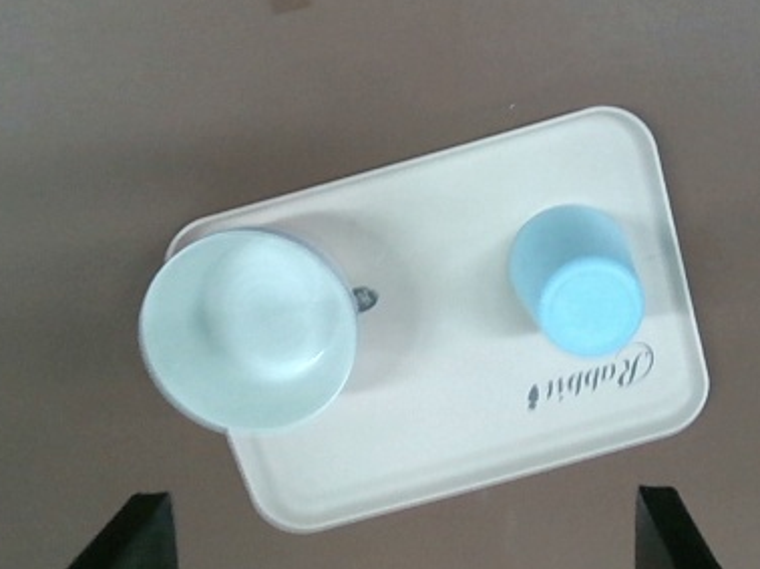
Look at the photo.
> What's the forward offset of the light blue cup from the fingertips along the tool axis (inches)? A rough figure will do. Reply in plain English.
Along where the gripper points, the separation between its tips and the light blue cup is 9 inches.
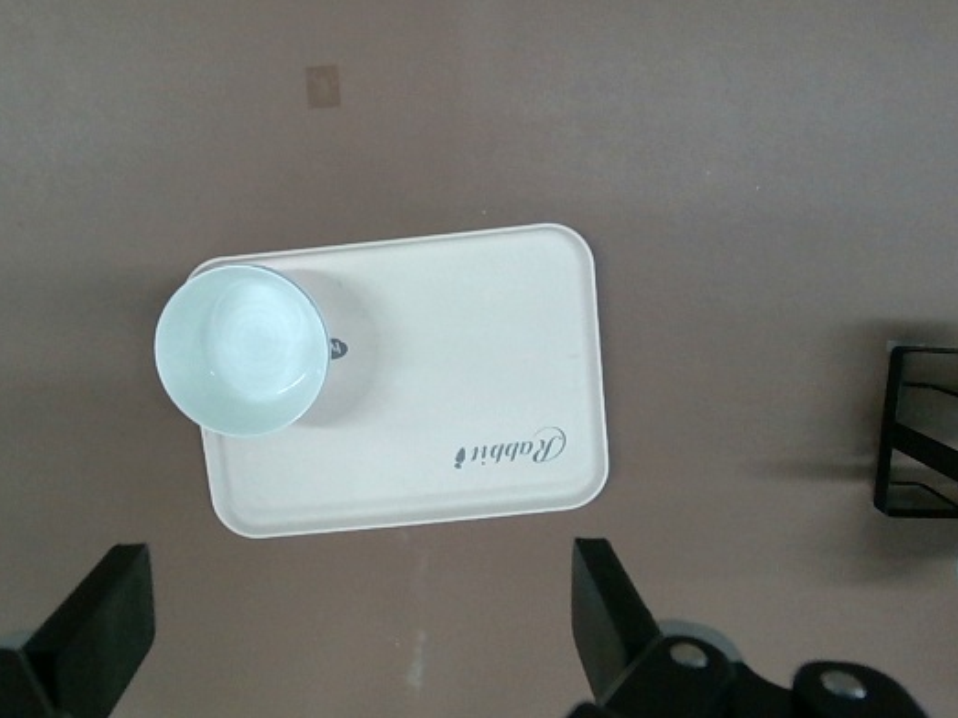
> What's the forward offset of the light blue cup located at (x=244, y=347) from the fingertips along the tool axis (inches)? A rough figure will do. Reply in plain English.
Along where the gripper points, the separation between its tips and the light blue cup located at (x=244, y=347) is 14 inches.
